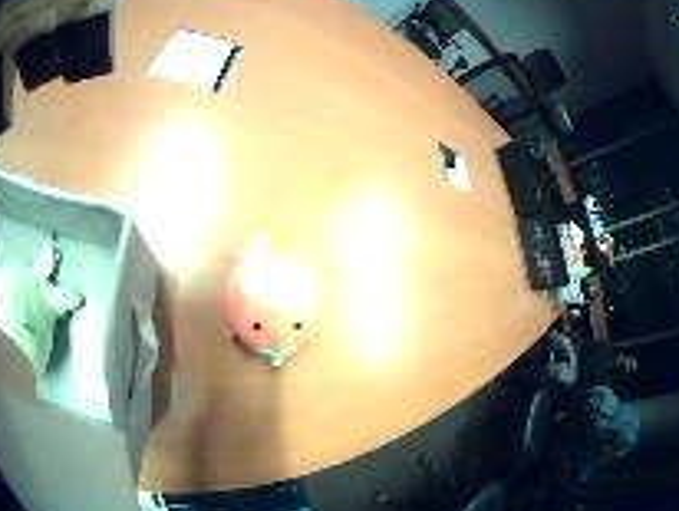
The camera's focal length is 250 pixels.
For this image, determine the depth of pixel (479, 235).
1: 445 millimeters
2: 734 millimeters
Answer: 2
From this vantage point, how far off is pixel (156, 258)?
1: 69 millimeters
2: 141 millimeters
3: 290 millimeters
Answer: 3
Find the distance between pixel (351, 57) and the camera.
1: 1318 millimeters
2: 603 millimeters
Answer: 2
Roughly how far is pixel (278, 420) from pixel (561, 219) in the actual scene?
1: 2941 millimeters
2: 1768 millimeters
Answer: 2
Estimate the distance between the camera and pixel (278, 420).
1: 322 millimeters
2: 164 millimeters
Answer: 1
is pixel (561, 219) closer than 580 millimeters to the camera
1: Yes
2: No
Answer: 2
What is the direct line distance between pixel (581, 103) and pixel (360, 133)?
1: 7574 millimeters
2: 11573 millimeters
3: 4957 millimeters
4: 17684 millimeters
Answer: 3
Taking pixel (360, 133) as the closer one, how much farther is pixel (581, 103)?
1: 946 millimeters
2: 1841 millimeters
3: 3582 millimeters
Answer: 2
